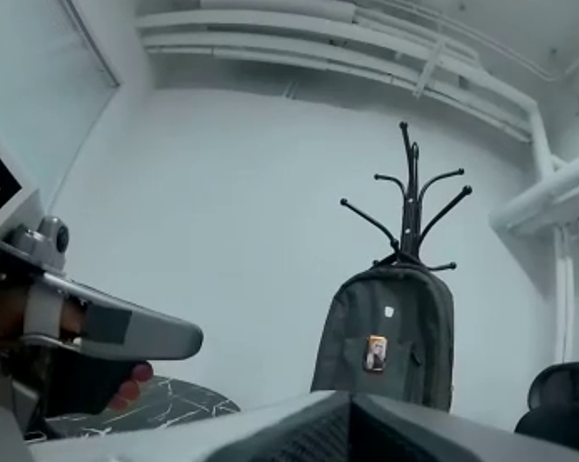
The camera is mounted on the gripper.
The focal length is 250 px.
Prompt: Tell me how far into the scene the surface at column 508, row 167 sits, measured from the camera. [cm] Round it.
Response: 149 centimeters.

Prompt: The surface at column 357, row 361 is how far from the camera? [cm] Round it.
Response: 48 centimeters.

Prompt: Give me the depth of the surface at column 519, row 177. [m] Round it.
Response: 1.45 meters.

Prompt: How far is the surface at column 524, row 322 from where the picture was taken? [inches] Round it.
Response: 43 inches.

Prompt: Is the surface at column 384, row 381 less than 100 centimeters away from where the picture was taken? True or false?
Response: True.

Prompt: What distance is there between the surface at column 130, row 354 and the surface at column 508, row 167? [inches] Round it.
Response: 90 inches.

